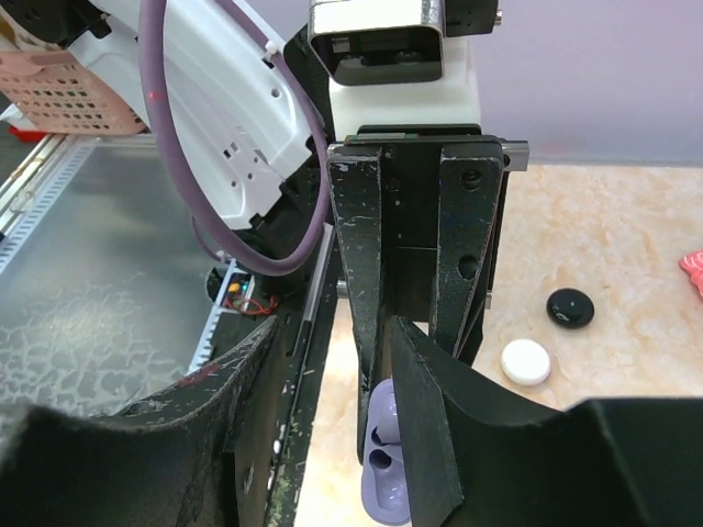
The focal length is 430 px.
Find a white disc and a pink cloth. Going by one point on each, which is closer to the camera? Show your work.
White disc: at (525, 362), depth ≈ 44.2 cm
Pink cloth: at (692, 264), depth ≈ 49.2 cm
Compare the depths: 44.2 < 49.2
Closer: white disc
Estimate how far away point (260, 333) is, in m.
0.124
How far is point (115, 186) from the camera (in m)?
0.698
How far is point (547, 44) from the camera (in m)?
0.560
